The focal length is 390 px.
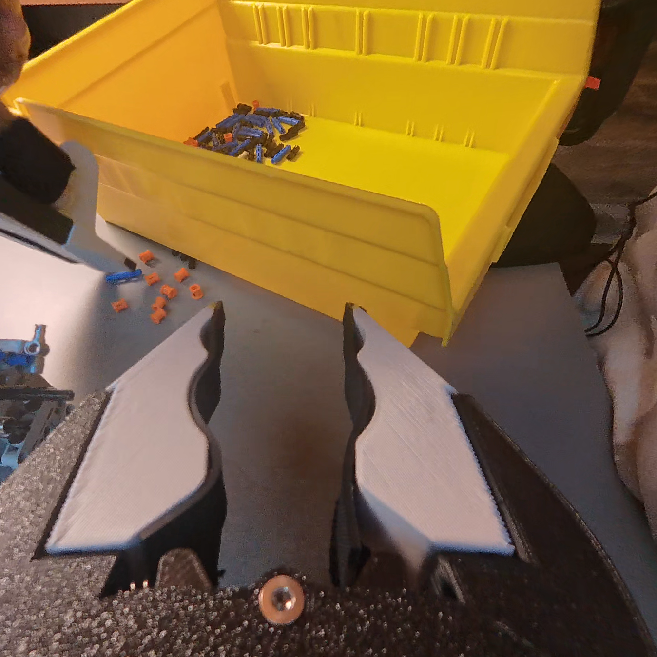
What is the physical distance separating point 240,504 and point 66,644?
0.456 feet

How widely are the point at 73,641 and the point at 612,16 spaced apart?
1165 millimetres

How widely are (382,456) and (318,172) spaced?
279mm

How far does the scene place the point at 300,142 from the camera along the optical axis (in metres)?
0.34

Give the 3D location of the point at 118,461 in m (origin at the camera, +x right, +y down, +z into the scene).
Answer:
(-0.041, 0.026, 0.071)

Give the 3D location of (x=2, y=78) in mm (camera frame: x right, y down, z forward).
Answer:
(-155, -117, 176)

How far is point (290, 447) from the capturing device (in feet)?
0.63

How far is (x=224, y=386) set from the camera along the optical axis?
214 mm

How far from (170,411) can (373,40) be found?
0.32 m

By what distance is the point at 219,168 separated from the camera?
0.553 feet

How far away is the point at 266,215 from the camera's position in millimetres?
180

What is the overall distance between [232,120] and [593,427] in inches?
14.24

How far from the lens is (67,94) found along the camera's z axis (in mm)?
256

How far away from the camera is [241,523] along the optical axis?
0.552 feet

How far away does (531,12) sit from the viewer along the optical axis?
25.3cm

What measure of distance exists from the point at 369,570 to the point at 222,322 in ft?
0.32

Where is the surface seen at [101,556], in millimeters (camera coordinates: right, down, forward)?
(-36, 36, 55)

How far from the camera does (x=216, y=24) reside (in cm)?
34.6
